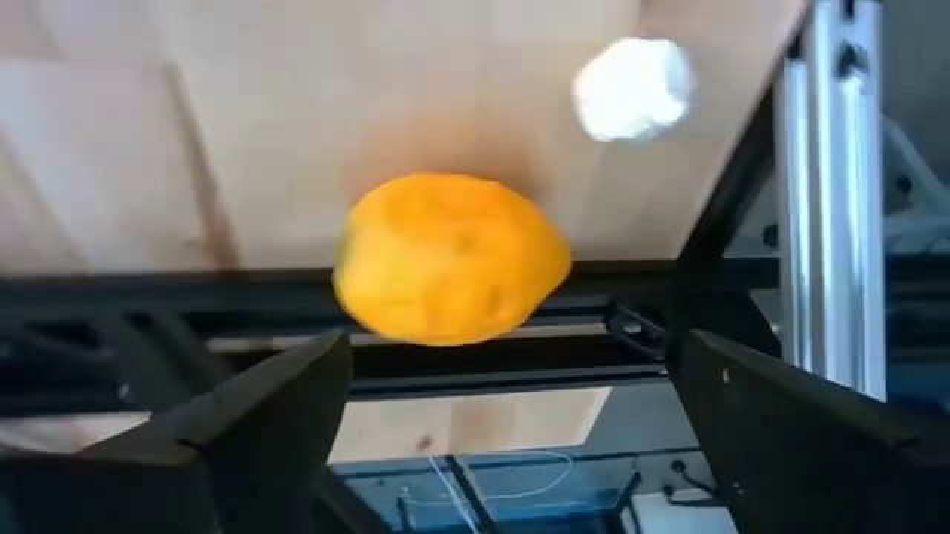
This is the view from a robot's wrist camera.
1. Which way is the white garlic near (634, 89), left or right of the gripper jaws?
Right!
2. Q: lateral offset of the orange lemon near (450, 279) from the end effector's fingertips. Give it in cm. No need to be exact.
2 centimetres left, more or less.
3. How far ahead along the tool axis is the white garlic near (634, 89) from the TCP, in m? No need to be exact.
0.05 metres in the pointing direction.
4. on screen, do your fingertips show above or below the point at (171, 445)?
The fingertips appear above the point at (171, 445) in the photo.
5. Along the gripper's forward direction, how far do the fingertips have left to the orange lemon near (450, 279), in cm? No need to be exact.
About 3 centimetres along the axis.
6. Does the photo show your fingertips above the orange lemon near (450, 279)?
No.
